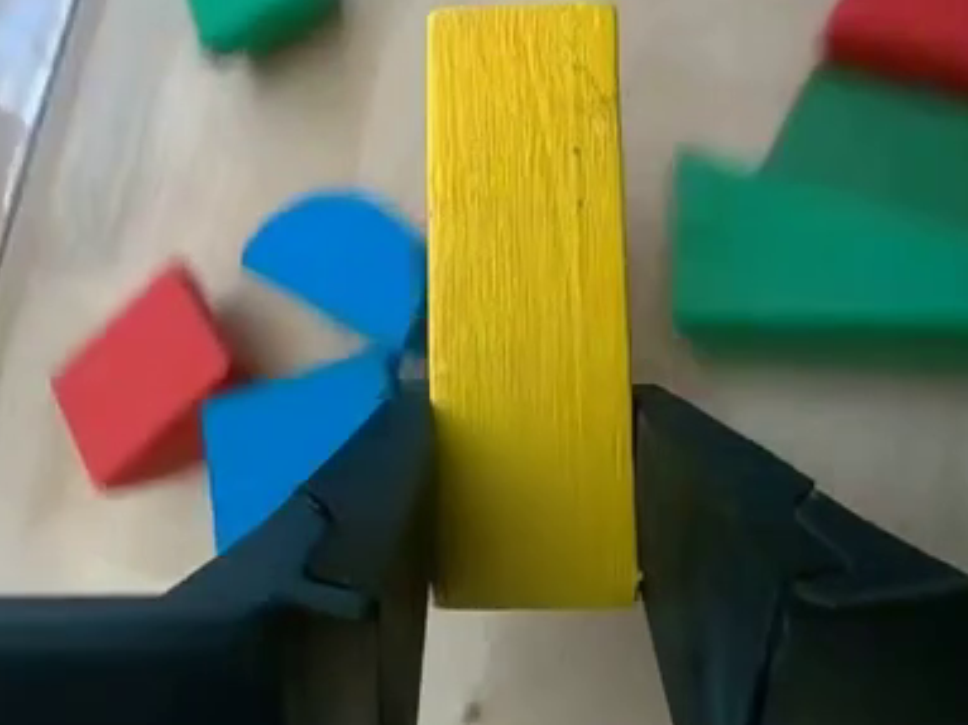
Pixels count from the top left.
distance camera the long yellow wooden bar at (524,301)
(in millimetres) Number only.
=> 97
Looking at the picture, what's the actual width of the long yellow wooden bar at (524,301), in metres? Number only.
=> 0.023
